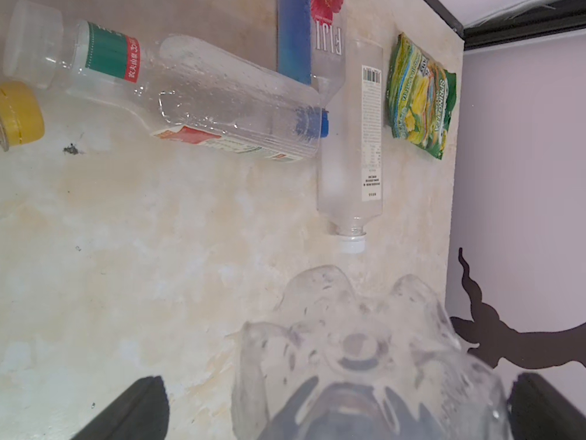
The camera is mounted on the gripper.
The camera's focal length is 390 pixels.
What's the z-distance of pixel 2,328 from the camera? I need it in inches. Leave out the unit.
10.0

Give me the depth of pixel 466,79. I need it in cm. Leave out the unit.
70.8

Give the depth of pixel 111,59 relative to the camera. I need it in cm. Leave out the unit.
22.5

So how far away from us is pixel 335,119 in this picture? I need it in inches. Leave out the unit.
14.9

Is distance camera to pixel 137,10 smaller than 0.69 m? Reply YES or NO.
YES.

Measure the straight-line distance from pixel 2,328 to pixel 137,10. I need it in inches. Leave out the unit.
8.1

